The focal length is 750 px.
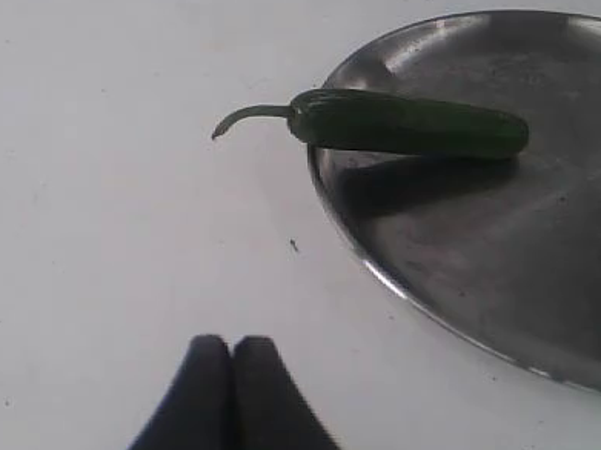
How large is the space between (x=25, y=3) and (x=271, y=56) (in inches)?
6.38

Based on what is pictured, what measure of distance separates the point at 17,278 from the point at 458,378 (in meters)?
0.163

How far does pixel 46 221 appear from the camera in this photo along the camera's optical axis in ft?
0.998

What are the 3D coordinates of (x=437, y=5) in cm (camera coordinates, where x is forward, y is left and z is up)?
(47.4, -8.4, 13.6)

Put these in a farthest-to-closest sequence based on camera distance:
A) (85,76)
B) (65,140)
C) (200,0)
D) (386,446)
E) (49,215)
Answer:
(200,0), (85,76), (65,140), (49,215), (386,446)

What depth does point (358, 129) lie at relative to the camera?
320 mm

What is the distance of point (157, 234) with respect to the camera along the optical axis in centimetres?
30.4

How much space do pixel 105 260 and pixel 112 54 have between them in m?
0.163

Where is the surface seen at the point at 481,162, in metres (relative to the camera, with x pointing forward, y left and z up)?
(0.355, -0.082, 0.029)

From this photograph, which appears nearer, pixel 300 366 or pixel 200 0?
pixel 300 366

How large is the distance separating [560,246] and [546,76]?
0.134 metres

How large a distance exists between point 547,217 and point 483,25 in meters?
0.158

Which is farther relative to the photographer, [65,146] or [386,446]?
[65,146]

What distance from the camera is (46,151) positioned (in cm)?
34.0

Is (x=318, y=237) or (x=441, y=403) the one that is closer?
(x=441, y=403)

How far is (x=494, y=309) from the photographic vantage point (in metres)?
0.288

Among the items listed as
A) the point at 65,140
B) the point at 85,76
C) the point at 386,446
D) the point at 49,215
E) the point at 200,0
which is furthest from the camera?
the point at 200,0

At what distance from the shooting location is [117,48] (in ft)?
1.361

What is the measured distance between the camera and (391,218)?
32.1cm

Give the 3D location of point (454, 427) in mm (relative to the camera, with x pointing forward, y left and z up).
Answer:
(248, -48, -63)

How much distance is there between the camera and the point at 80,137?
1.148ft

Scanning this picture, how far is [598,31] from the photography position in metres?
0.435

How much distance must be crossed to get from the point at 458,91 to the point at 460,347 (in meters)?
0.169
